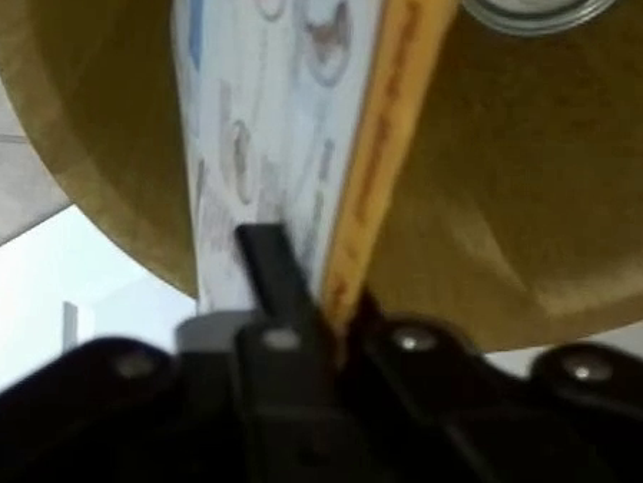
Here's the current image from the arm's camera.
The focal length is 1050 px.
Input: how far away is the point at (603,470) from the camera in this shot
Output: Depth: 10.4 cm.
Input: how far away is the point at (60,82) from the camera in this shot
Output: Depth: 29.1 cm.
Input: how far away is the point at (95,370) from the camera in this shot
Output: Depth: 11.6 cm.
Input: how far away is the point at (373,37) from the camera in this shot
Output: Depth: 13.4 cm.
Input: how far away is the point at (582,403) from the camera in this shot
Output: Depth: 12.5 cm.
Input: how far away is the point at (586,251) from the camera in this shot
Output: Depth: 37.5 cm.
